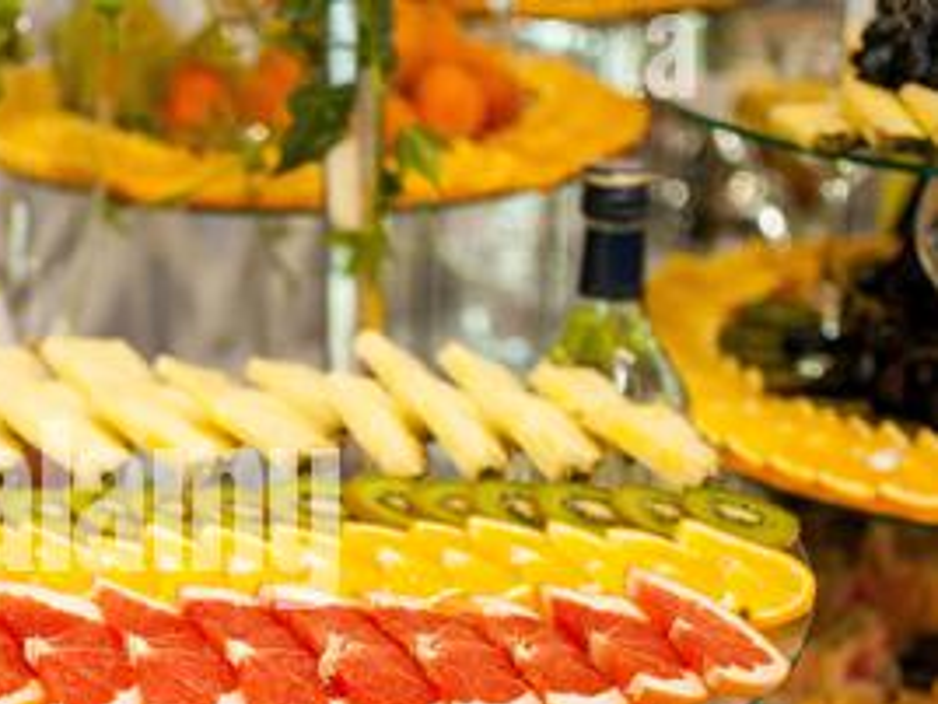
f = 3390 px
Question: Can you measure the red fruit slice @ column 369, row 670 to the fruit platter @ column 222, row 565? Answer in centimetres. Use a full sentence.
Answer: Measured point to point, the red fruit slice @ column 369, row 670 and the fruit platter @ column 222, row 565 are 9.4 cm apart.

Question: What's the depth of the sliced pineapple @ column 36, row 408 in this frame? Answer in centimetres. Use a full sentence.
Answer: The distance between the camera and the sliced pineapple @ column 36, row 408 comes out to 128.3 cm.

Question: What's the spatial distance between the sliced pineapple @ column 36, row 408 and the yellow fruit slice @ column 754, row 572? Answer in centimetres. Use a full sentence.
Answer: The vector from the sliced pineapple @ column 36, row 408 to the yellow fruit slice @ column 754, row 572 has a length of 27.8 cm.

